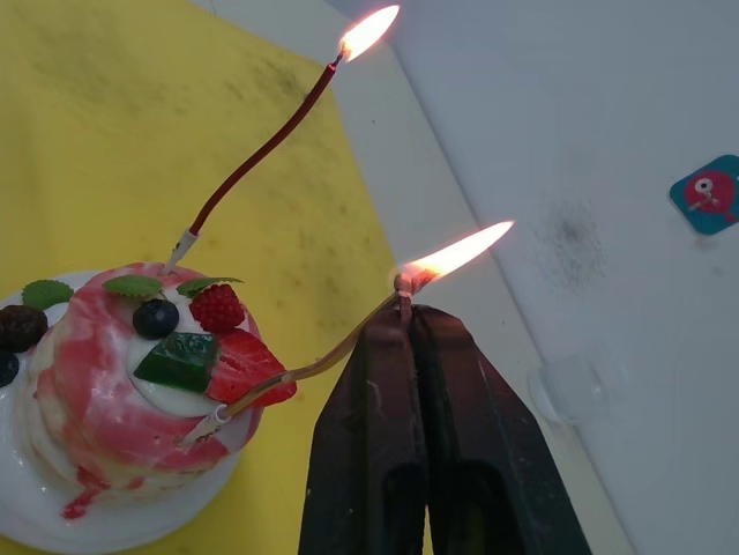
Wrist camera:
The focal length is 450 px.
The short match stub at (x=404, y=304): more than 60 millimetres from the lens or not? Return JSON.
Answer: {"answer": true}
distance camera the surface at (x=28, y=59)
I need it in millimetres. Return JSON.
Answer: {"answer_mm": 268}
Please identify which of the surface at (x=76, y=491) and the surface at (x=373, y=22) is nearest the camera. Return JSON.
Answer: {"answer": "surface at (x=373, y=22)"}
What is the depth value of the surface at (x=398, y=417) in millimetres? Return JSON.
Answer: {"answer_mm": 65}
